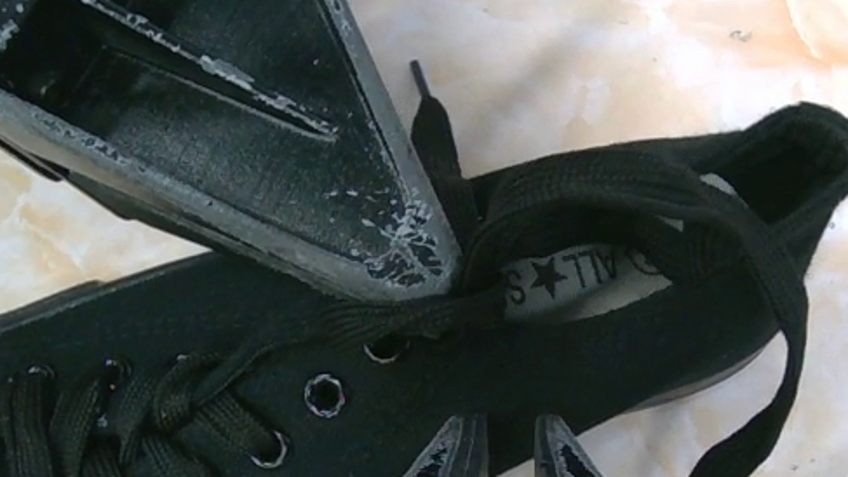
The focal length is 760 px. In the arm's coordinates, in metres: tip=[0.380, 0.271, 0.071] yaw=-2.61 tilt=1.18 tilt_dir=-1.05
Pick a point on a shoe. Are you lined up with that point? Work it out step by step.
Shoe: at (174, 413)
Spot straight below the gripper: (505, 442)
Error right in the image ≈ -0.068 m
Error up in the image ≈ 0.004 m
Image right, in the arm's axes = (cos(yaw), sin(yaw)) = (cos(-2.61), sin(-2.61)) = (-0.862, -0.507)
Image up, in the arm's axes = (-sin(yaw), cos(yaw)) = (0.507, -0.862)
Move = error right * image right + error up * image up = -0.068 * (-0.862, -0.507) + 0.004 * (0.507, -0.862) = (0.061, 0.031) m
Target = tip + move = (0.380, 0.271) + (0.061, 0.031) = (0.441, 0.302) m
Length of the move = sqrt(0.061^2 + 0.031^2) = 0.068 m
Lined up (within 0.02 m)? 0.068 >= 0.02, so no
